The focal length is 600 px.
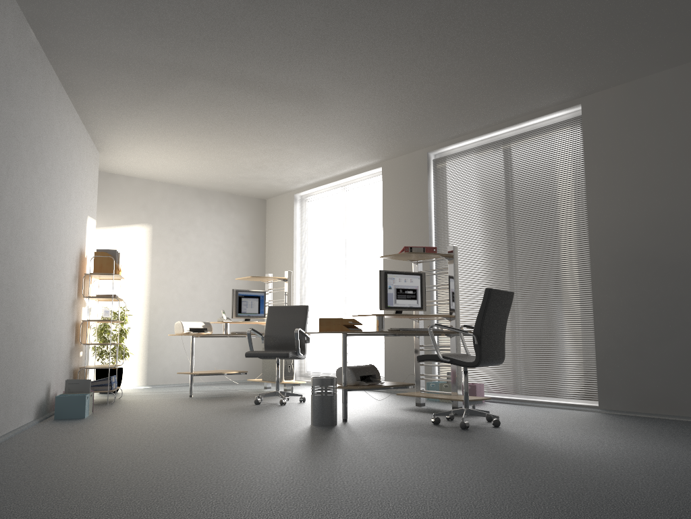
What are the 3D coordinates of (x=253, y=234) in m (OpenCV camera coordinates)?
(-1.51, -0.42, 9.83)

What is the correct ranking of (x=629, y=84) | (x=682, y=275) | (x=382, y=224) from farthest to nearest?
(x=382, y=224) → (x=629, y=84) → (x=682, y=275)

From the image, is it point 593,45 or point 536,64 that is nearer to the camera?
point 593,45

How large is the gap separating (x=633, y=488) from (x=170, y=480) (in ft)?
7.07

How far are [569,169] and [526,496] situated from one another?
4.14 m

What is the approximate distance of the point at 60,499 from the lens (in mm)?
2550

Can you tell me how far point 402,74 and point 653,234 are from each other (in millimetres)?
2602

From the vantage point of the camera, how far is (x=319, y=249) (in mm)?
8990

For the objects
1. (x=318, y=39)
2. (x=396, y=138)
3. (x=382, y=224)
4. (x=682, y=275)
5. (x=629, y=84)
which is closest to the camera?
(x=318, y=39)

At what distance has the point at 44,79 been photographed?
4893 mm

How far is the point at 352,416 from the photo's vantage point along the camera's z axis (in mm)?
5214

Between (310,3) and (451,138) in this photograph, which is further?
(451,138)

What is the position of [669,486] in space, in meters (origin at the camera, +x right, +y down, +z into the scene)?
(1.47, 1.03, 2.72)

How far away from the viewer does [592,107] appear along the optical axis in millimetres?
5743

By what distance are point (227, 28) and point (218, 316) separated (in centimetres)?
555

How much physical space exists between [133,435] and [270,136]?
3.83m

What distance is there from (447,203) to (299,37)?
3.11 metres

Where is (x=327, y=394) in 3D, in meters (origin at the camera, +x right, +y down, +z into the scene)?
(-0.14, 1.06, 4.68)

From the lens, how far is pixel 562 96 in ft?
19.0

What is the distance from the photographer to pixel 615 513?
2.31 metres

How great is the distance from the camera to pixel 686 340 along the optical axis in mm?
4941

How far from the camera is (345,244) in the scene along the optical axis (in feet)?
28.4
